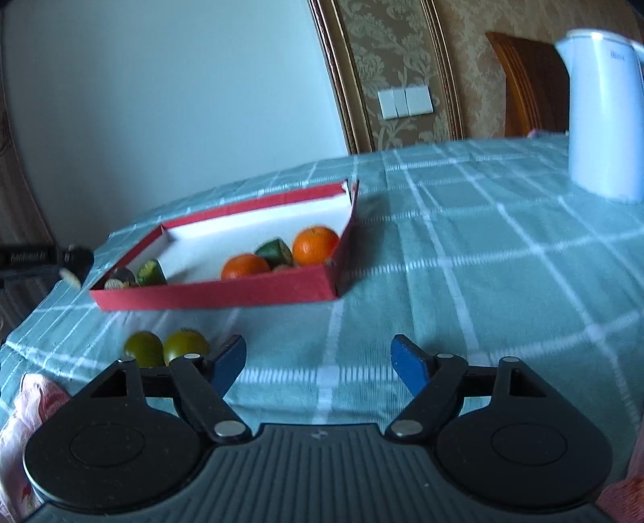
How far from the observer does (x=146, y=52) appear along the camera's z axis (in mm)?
665

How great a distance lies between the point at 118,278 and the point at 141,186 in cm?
74.1

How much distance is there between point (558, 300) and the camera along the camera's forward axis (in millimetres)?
161

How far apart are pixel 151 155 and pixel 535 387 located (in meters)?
1.072

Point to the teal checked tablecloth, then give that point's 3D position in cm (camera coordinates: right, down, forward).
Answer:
[463,262], at (11.8, -0.6, 22.8)

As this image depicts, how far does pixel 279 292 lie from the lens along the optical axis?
9.12 inches

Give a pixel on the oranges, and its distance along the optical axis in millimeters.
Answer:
(315,246), 252 millimeters

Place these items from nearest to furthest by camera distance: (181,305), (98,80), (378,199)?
(181,305)
(378,199)
(98,80)

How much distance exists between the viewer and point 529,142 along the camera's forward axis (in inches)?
20.27

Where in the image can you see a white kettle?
[604, 113]

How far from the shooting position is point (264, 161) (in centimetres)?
90.1

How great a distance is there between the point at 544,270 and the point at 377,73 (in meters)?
0.796

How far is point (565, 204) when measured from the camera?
0.261 meters

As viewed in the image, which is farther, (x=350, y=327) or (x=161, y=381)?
(x=350, y=327)

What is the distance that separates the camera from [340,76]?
72.8cm

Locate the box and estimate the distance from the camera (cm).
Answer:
(226, 296), 24.3 cm

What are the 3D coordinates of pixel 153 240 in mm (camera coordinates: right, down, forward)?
(-260, -45, 422)

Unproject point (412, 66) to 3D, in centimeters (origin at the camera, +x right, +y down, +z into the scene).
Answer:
(28.4, -61.8, 73.4)

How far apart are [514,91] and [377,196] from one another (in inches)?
33.44

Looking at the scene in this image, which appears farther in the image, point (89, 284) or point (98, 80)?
point (98, 80)

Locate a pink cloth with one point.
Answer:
(20,423)

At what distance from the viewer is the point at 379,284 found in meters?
0.231
